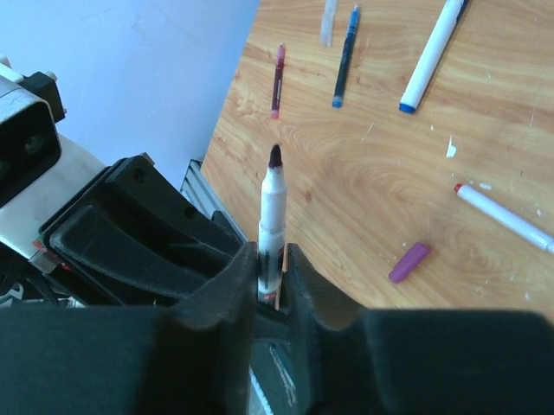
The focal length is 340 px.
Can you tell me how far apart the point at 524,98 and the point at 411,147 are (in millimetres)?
88

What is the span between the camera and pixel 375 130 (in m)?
0.337

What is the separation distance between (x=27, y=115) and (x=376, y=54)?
0.324m

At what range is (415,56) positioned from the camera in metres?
0.311

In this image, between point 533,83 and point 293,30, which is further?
point 293,30

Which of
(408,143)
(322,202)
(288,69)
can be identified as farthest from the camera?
(288,69)

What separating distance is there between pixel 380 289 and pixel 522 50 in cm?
21.3

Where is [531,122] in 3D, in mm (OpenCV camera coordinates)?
(174, -57, 226)

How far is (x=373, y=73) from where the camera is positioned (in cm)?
35.1

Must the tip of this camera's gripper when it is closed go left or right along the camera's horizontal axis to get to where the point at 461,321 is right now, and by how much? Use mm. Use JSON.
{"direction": "right", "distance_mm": 25}

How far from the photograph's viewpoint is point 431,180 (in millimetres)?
279

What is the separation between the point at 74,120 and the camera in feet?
2.011

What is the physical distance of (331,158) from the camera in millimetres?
383

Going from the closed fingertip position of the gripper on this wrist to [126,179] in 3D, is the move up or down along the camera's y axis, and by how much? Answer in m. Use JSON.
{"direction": "up", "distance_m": 0.032}

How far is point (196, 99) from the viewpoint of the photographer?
689mm

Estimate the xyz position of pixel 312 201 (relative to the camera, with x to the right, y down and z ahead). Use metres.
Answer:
(0.045, -0.005, 0.399)

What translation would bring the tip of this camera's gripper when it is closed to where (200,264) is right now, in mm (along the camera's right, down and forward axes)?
(-33, 11, 29)

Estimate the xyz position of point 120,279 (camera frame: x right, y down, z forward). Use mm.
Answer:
(-68, 33, 149)

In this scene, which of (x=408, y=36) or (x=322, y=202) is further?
(x=322, y=202)

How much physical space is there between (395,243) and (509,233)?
0.296 feet

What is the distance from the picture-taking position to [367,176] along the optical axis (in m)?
0.336

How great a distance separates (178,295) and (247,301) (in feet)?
0.248

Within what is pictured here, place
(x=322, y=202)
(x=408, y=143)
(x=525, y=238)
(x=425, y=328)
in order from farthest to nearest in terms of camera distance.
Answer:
1. (x=322, y=202)
2. (x=408, y=143)
3. (x=525, y=238)
4. (x=425, y=328)

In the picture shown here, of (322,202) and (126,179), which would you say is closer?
(126,179)

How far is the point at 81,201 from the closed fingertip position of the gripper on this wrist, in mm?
87

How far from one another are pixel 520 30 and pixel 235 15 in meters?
0.531

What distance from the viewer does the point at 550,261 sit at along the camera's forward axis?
0.676ft
